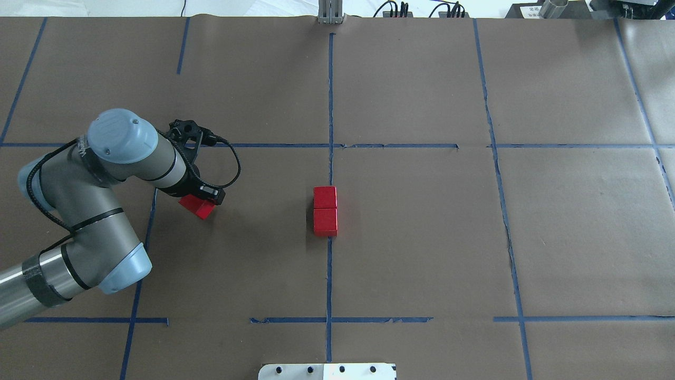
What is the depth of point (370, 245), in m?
0.811
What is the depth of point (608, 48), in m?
1.009
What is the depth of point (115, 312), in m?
0.759
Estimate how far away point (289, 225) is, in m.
0.827
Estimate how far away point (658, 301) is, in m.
0.775
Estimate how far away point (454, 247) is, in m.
0.815
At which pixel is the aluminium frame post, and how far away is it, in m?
(329, 11), 0.992 m
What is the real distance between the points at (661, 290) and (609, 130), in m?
0.386
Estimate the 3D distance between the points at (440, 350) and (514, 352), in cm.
14.9
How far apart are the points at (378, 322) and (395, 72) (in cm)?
62.8
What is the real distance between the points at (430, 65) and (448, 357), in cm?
70.8
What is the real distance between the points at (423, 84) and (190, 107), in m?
0.604
